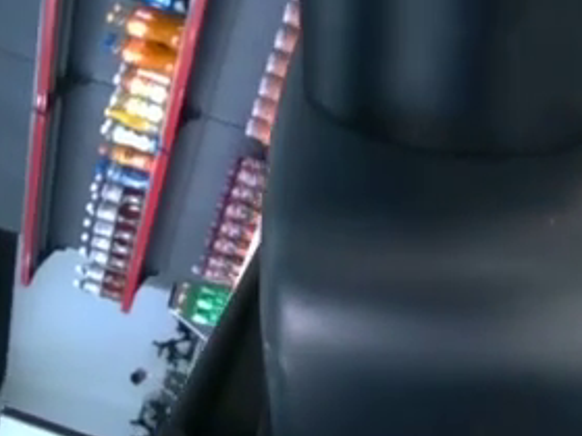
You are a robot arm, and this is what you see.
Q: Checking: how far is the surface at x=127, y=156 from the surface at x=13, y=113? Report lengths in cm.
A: 39.8 centimetres.
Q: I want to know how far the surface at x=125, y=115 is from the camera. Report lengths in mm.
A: 2147 millimetres.
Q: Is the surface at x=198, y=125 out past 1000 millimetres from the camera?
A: Yep.
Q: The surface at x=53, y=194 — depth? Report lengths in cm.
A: 241.5 centimetres.
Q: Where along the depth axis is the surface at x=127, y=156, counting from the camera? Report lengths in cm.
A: 222.6 centimetres.
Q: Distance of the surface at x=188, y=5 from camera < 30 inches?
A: Nope.
